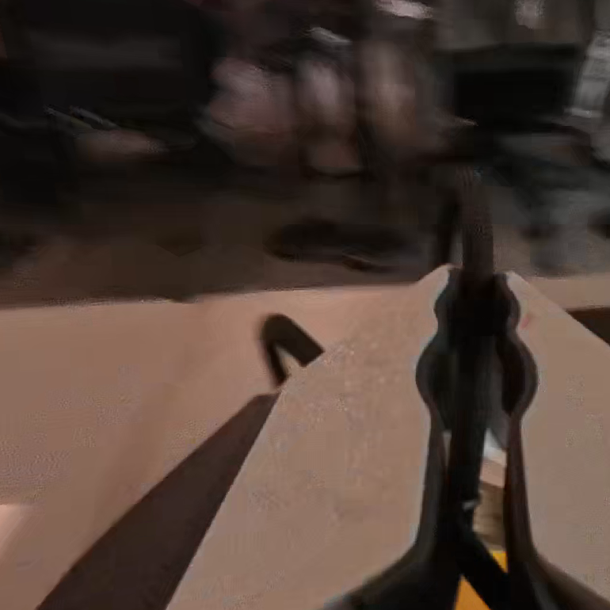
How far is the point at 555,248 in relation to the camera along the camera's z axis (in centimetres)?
204.7

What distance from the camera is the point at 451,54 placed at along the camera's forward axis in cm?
184.6

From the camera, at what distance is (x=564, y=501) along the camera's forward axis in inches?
2.83

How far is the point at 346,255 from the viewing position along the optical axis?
6.971 ft

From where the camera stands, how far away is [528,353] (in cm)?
9.8

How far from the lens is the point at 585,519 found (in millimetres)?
69
